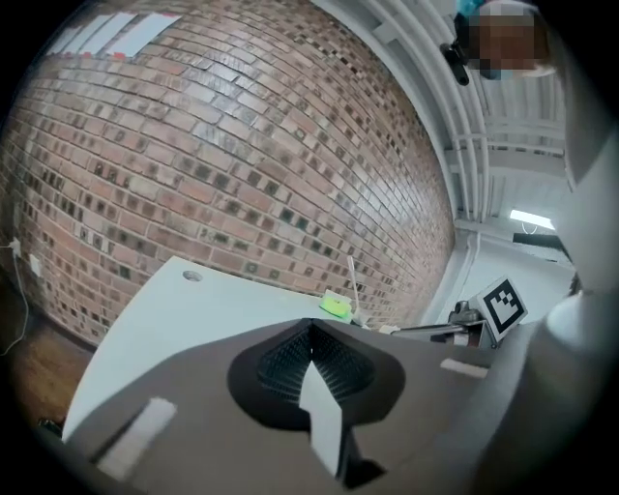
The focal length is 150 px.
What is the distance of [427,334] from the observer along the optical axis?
5.43 inches

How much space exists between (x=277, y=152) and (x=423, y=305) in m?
2.92

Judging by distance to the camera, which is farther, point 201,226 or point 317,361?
point 201,226

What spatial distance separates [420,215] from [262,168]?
130.8 centimetres

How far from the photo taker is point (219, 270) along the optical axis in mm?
477

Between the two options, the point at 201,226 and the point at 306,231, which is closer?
the point at 201,226

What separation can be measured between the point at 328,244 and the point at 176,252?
60.7cm

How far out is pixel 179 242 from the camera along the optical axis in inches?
15.39

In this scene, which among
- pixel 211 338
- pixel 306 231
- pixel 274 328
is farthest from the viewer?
pixel 306 231

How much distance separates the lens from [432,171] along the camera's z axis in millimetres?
1088

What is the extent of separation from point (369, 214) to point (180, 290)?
0.86m

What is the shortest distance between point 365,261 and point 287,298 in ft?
1.73

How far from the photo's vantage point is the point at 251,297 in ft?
1.41

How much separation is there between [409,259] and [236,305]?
1.38m

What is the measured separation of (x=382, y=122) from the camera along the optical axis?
652 mm

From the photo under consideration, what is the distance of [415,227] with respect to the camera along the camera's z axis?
1087 millimetres

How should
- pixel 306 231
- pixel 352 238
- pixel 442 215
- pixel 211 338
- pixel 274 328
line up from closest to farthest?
1. pixel 274 328
2. pixel 211 338
3. pixel 306 231
4. pixel 352 238
5. pixel 442 215

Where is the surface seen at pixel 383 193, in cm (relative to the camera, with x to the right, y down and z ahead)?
(44.5, -30.7, 78.0)

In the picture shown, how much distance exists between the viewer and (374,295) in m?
1.01

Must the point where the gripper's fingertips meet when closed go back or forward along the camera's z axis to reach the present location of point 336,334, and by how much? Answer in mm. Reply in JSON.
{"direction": "back", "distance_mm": 26}

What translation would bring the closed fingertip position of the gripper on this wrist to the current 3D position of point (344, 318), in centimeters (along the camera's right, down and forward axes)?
(14.7, 25.6, 46.0)

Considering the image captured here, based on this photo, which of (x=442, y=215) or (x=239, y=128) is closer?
(x=239, y=128)

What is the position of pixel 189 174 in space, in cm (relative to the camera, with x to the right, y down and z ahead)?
(-37.3, -22.4, 35.6)

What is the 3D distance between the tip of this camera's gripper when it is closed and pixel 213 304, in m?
0.32

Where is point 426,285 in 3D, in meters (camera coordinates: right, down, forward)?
(1.697, 0.578, 1.728)

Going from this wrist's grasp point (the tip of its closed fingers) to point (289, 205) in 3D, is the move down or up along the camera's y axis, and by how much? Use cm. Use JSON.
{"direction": "up", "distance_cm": 20.7}

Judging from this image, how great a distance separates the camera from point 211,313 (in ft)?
0.90
